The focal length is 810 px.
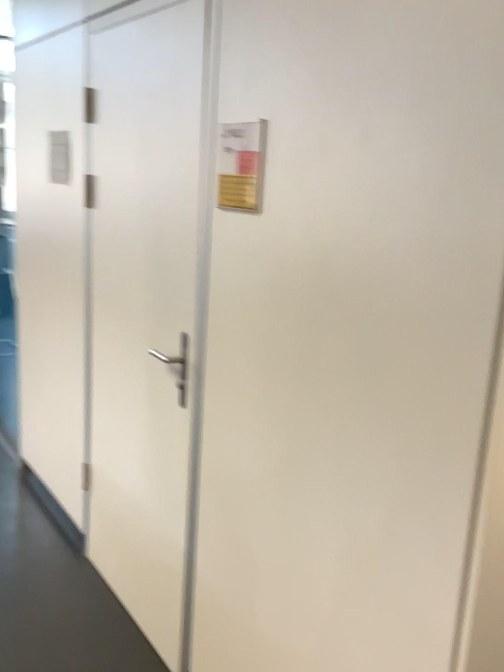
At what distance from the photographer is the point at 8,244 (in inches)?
148

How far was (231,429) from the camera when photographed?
85.3 inches

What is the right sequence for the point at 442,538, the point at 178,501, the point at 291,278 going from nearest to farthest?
1. the point at 442,538
2. the point at 291,278
3. the point at 178,501

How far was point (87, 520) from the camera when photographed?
3.34 metres

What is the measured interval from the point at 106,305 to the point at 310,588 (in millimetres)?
1519

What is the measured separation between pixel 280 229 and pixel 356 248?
0.31 meters

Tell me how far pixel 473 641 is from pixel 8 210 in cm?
294

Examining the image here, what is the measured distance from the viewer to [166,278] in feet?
8.17

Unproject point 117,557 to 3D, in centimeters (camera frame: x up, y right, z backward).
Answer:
(-83, -50, -298)

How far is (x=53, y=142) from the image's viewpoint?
371cm

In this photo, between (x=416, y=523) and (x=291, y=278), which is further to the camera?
(x=291, y=278)

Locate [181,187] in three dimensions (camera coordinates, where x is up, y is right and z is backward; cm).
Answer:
(45, -21, -247)

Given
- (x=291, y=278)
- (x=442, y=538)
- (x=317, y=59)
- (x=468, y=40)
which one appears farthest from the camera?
(x=291, y=278)

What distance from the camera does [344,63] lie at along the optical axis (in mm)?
1669

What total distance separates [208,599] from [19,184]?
217 centimetres

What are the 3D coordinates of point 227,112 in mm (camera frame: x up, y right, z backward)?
(574, -64, -2112)

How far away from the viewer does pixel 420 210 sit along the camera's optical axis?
1485mm

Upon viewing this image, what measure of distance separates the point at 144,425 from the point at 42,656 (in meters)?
0.83

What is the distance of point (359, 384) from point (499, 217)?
0.48 metres

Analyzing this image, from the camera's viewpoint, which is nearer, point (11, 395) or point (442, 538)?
point (442, 538)

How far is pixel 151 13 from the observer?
8.27 feet

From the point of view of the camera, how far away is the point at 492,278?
4.35ft
